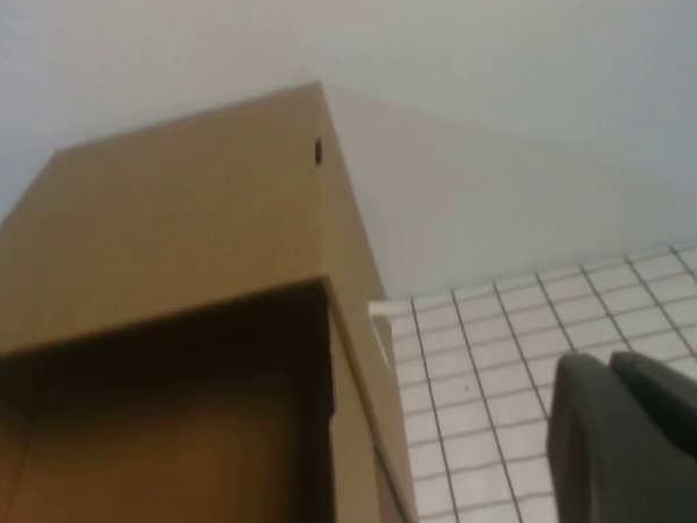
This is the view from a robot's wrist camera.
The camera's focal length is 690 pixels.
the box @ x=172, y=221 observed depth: 52.0 centimetres.
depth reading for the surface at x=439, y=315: 81.7 centimetres.
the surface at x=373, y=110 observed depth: 70.1 centimetres.
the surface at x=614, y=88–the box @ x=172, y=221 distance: 44.6 centimetres.
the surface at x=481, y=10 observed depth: 64.1 centimetres.
